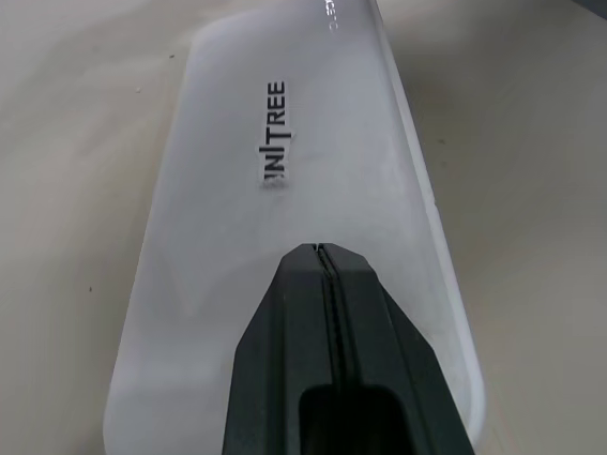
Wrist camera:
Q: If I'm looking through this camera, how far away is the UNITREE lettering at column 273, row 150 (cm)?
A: About 12.6 centimetres
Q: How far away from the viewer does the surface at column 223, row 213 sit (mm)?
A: About 116 millimetres
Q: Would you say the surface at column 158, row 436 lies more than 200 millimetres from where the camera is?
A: Nope
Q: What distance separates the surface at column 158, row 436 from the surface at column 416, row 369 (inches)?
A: About 2.3 inches
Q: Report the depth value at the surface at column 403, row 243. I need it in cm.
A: About 10.2 centimetres
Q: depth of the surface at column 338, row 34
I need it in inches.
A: About 5.9 inches
